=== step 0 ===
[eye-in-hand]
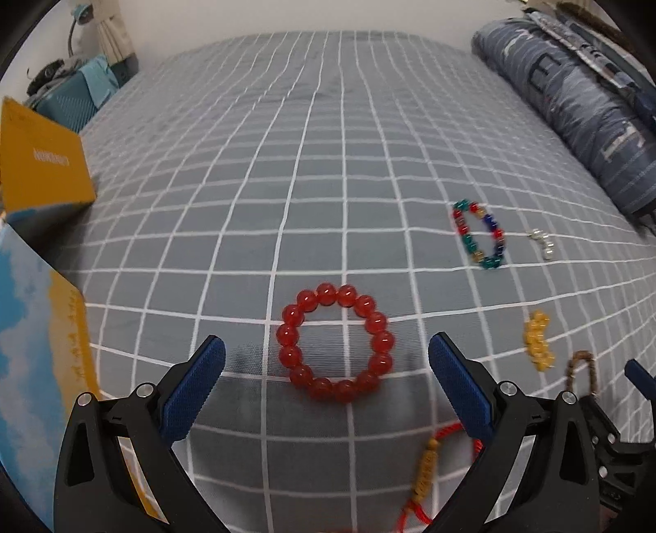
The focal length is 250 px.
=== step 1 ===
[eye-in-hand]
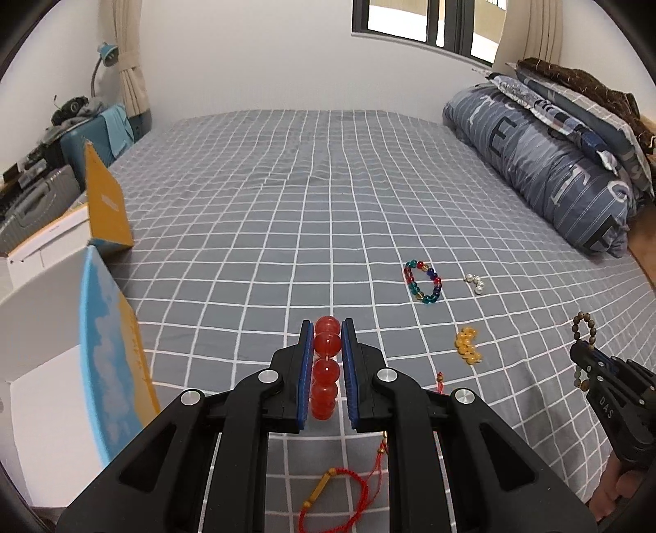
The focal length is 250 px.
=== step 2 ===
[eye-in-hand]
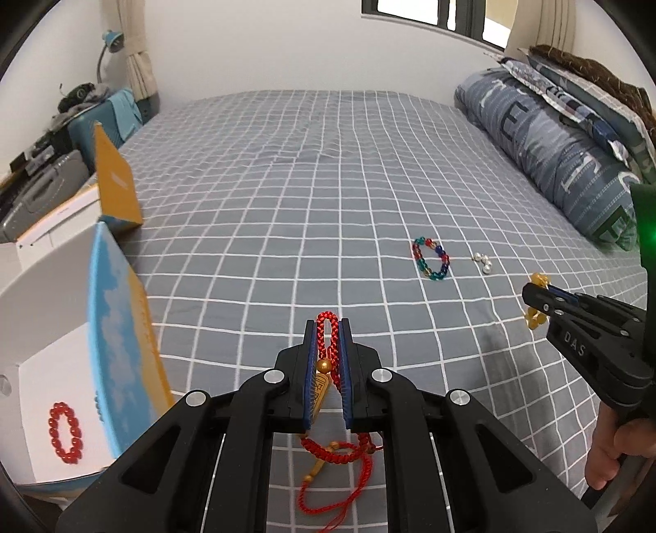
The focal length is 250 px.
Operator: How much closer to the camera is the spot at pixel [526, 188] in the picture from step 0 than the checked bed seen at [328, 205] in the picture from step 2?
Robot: 15.9 cm
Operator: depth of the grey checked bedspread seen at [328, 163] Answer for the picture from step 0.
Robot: 24.9 cm
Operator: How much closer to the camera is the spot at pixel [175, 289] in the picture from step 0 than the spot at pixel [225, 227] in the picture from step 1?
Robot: 23.4 cm
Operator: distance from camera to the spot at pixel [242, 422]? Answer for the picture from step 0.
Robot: 12.2 cm
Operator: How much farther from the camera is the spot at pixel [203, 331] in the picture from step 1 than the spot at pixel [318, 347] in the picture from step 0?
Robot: 10.1 cm
